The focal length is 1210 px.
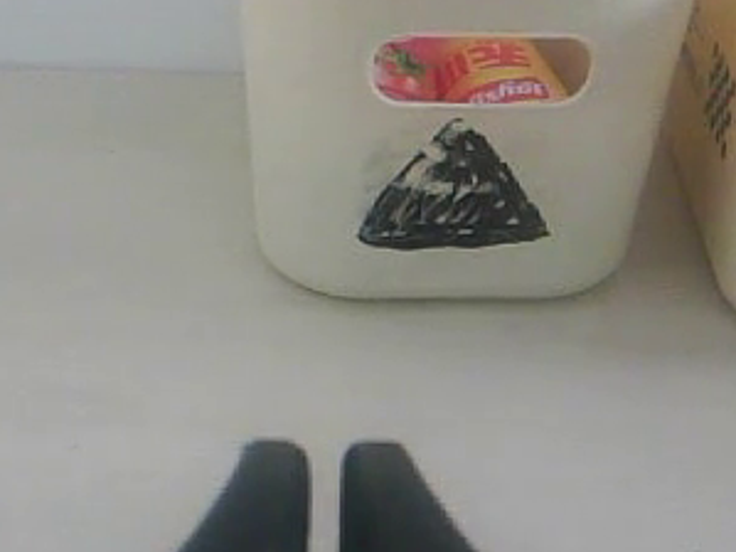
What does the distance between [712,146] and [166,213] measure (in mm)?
238

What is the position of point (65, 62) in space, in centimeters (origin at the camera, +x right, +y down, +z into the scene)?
(-17.0, -12.0, 67.5)

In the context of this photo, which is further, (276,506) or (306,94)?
(306,94)

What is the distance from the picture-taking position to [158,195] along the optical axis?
0.56 meters

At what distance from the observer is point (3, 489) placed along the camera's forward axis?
395 millimetres

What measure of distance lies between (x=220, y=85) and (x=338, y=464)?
1.887 ft

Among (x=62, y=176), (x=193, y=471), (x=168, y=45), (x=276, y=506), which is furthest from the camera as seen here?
(x=168, y=45)

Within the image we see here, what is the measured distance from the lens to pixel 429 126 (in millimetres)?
437

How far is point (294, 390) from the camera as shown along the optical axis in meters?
0.45

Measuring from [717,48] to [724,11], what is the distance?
17mm

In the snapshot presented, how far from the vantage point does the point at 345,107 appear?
43.3cm

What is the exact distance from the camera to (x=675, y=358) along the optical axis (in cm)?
47.3

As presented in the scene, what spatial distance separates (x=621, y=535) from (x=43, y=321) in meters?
0.23

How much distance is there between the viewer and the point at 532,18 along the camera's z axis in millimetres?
412

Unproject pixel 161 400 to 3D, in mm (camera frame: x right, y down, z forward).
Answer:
(-74, 45, 435)

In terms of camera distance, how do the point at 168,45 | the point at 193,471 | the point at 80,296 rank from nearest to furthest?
the point at 193,471 → the point at 80,296 → the point at 168,45

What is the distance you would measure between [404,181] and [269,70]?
65mm

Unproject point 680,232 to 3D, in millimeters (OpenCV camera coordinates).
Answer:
(142, -20, 553)

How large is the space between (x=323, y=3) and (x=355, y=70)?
0.03 metres

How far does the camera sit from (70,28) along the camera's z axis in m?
0.66

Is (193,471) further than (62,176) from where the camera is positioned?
No

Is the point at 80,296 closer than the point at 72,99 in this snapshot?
Yes

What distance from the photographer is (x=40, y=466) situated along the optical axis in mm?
404
